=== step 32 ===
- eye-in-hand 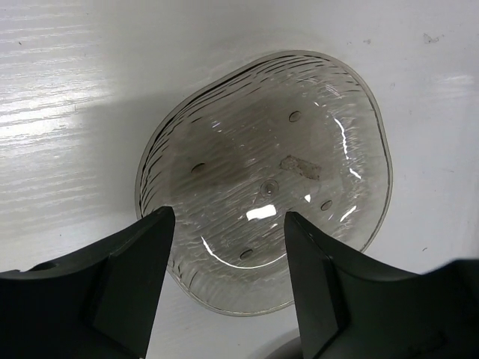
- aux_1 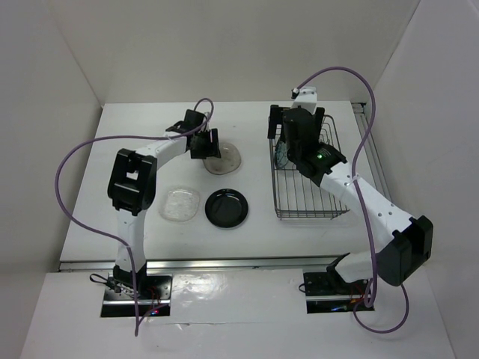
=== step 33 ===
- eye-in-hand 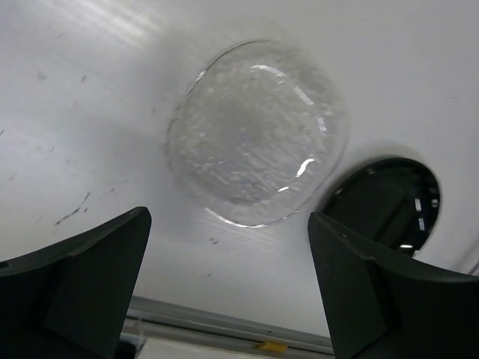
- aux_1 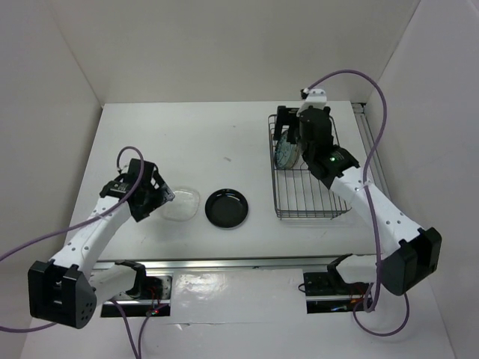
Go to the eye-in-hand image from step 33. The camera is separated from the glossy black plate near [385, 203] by thirty-one centimetres.
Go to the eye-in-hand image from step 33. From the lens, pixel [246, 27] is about twenty-two centimetres away.
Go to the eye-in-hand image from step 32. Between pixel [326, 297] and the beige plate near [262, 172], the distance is ten centimetres.
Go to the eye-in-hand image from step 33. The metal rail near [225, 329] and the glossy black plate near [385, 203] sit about twenty-three centimetres from each other.
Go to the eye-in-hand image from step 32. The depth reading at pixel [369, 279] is six centimetres.
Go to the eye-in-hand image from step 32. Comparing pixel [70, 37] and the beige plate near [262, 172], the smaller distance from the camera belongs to pixel [70, 37].
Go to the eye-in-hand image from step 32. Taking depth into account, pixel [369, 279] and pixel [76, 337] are seven centimetres apart.
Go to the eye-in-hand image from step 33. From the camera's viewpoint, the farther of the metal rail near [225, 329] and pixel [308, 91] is the metal rail near [225, 329].
